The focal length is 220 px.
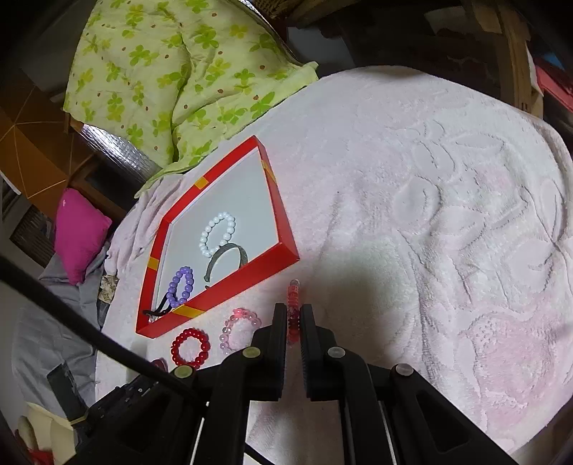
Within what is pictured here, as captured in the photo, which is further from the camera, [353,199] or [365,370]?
[353,199]

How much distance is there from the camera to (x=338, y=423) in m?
0.11

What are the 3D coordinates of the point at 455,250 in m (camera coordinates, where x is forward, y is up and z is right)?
(0.119, 0.001, 0.113)

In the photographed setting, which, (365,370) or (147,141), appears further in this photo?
(147,141)

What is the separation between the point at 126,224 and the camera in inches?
24.10

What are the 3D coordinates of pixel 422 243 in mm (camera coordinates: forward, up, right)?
(137, 6, 94)

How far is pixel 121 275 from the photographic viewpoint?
0.62 metres

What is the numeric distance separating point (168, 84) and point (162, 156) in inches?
12.59

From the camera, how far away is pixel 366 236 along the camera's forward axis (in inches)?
6.58

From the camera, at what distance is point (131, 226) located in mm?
569

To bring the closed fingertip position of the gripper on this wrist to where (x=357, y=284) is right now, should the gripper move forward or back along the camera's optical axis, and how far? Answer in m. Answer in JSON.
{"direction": "forward", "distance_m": 0.022}

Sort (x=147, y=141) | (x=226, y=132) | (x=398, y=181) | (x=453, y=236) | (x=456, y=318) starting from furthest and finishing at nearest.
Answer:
(x=147, y=141)
(x=226, y=132)
(x=398, y=181)
(x=453, y=236)
(x=456, y=318)

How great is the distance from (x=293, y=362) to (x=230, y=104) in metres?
0.78

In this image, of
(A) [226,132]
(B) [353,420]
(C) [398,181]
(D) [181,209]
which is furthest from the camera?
(A) [226,132]

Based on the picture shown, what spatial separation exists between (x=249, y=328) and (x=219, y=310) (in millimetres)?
50

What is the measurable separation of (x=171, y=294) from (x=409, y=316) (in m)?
0.28

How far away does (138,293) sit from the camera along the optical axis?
39.4cm

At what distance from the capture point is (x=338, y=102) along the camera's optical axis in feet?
1.04

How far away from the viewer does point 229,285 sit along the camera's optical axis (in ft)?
0.65

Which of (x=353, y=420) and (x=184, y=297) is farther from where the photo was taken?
(x=184, y=297)

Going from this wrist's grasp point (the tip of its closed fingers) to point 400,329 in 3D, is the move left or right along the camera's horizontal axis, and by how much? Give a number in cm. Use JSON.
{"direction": "right", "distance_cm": 6.8}

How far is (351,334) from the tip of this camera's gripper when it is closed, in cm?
4.4

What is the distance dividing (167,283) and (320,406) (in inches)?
11.28

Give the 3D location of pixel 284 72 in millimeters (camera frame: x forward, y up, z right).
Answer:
(585, 635, -22)

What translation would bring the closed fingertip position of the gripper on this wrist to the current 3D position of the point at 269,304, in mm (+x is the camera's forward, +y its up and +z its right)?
(56, -9, -19)

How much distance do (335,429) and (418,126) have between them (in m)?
0.30

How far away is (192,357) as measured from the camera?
0.671 ft
